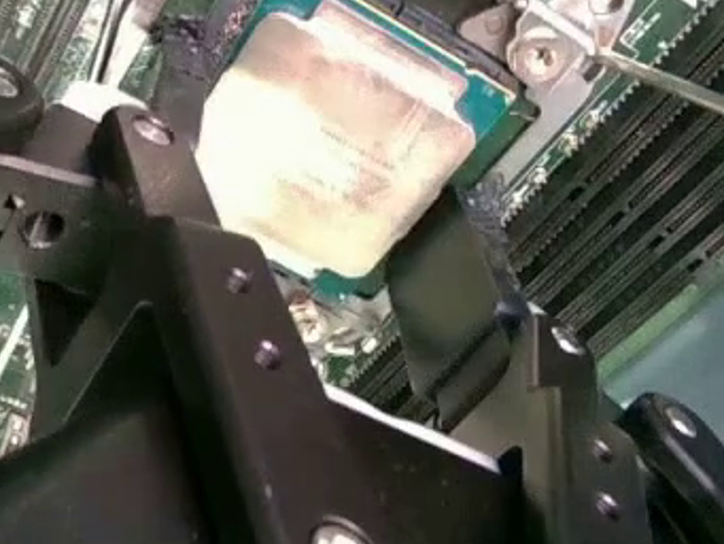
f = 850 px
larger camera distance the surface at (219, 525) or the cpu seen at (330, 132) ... The cpu seen at (330, 132)
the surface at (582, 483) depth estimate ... 9.3 cm
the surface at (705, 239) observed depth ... 17.1 cm
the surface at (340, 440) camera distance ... 7.5 cm
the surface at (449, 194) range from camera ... 14.8 cm
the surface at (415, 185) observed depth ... 14.4 cm
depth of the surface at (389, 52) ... 13.5 cm
